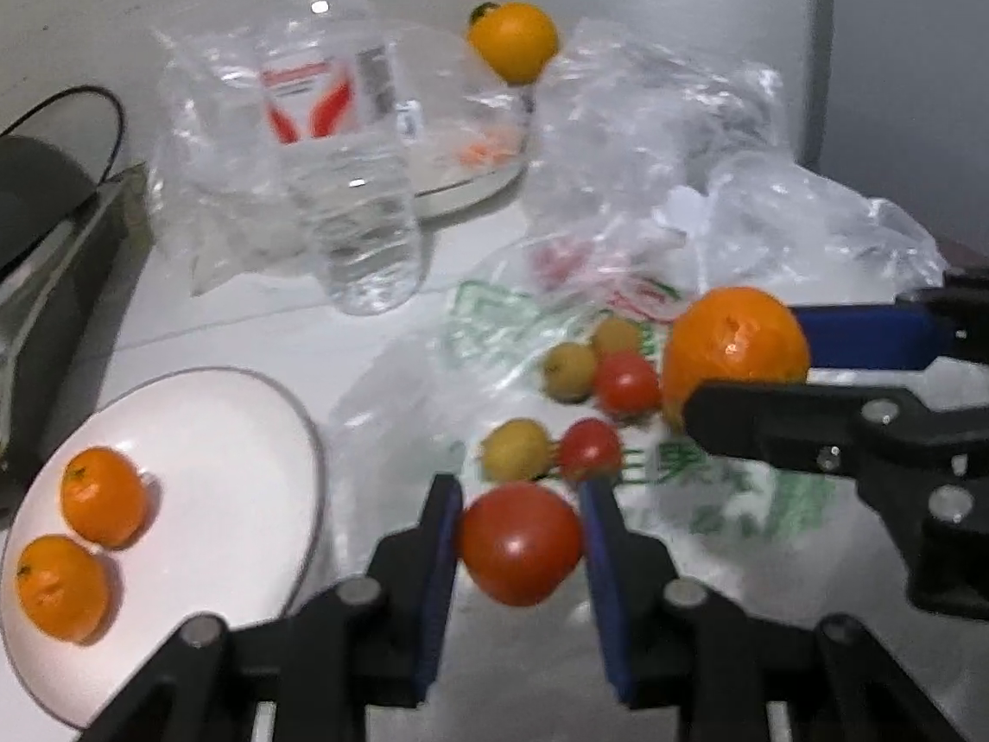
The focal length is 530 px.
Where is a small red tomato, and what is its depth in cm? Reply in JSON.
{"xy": [590, 448], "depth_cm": 18.7}
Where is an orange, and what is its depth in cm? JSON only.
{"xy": [738, 331], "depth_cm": 11.7}
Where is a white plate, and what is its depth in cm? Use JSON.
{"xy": [230, 452], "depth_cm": 21.1}
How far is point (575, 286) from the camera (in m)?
0.247
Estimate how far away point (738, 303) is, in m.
0.121
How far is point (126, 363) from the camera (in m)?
0.293
